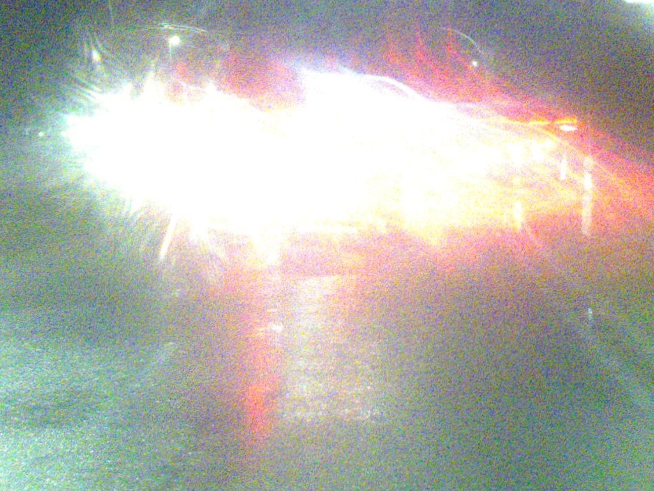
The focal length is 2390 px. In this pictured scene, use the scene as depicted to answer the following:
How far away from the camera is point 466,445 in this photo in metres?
11.8

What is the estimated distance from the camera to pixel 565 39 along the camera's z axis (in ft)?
82.5

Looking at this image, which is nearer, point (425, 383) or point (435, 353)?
point (425, 383)

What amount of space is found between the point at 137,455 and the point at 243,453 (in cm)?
56

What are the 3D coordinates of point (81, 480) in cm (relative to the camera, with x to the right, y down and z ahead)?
(-107, 102, 1052)

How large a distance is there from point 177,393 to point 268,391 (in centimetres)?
54

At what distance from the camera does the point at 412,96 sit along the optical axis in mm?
71311

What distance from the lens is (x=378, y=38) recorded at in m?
71.2

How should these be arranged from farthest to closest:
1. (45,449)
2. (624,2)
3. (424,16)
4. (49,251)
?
1. (424,16)
2. (49,251)
3. (624,2)
4. (45,449)

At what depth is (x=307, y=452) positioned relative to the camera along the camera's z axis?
11.6m

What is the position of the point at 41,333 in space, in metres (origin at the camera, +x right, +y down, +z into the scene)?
(-2.12, 0.65, 17.94)

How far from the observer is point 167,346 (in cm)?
1696

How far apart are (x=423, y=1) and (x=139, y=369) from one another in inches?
2230

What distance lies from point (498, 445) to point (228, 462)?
1.43 meters

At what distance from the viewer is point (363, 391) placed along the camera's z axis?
14.0 meters

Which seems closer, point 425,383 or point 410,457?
point 410,457

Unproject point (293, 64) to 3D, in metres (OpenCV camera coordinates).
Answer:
(-1.01, -5.38, 71.56)

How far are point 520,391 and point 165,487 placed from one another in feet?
15.3

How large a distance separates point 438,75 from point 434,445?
2351 inches

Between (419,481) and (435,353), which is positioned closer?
(419,481)

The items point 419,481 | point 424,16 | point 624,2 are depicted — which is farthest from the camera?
point 424,16

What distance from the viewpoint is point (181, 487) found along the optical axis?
1010cm

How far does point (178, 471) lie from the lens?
35.7 feet
